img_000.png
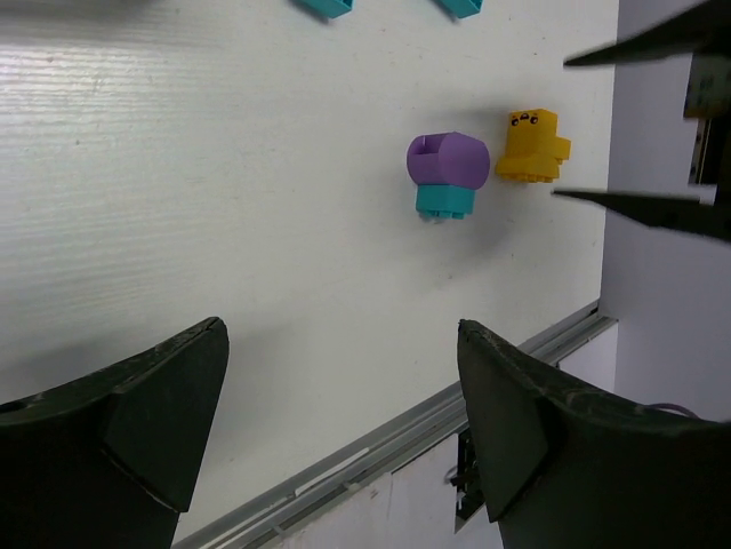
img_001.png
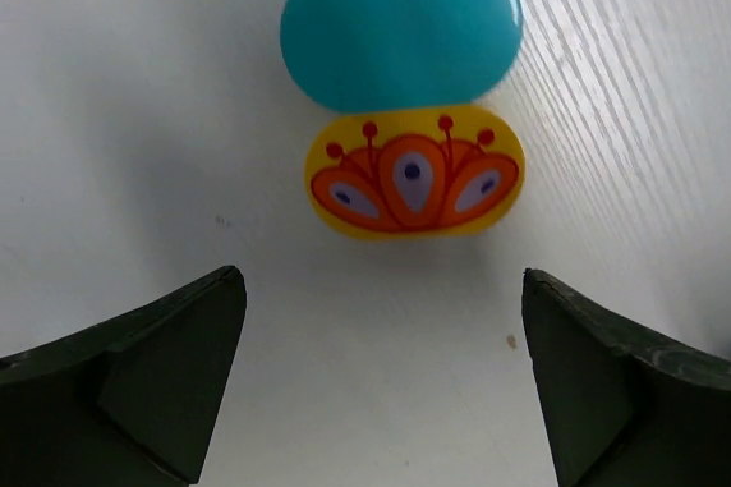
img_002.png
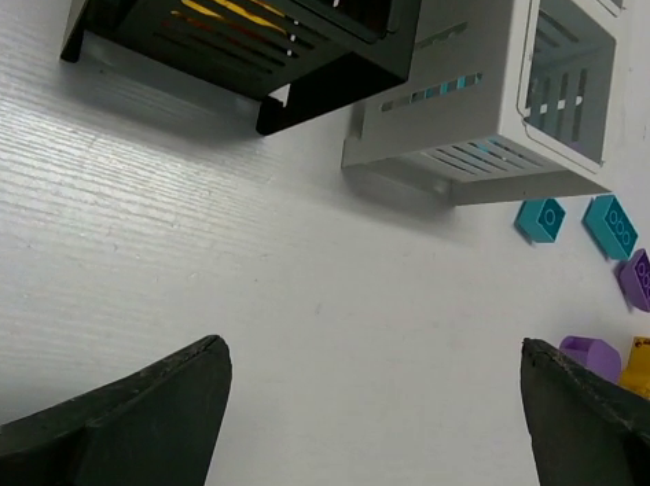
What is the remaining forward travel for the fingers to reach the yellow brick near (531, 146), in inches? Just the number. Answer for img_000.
10.5
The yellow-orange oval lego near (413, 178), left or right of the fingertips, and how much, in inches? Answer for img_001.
0.4 right
